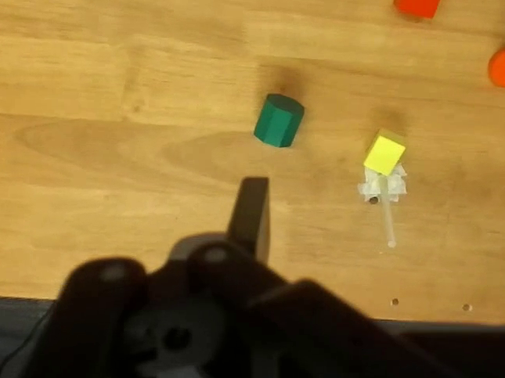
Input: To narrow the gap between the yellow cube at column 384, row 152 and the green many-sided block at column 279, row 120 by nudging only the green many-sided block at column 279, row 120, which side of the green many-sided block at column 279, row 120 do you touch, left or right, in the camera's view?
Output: left
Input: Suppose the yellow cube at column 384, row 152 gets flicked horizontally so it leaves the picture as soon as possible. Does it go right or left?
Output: right
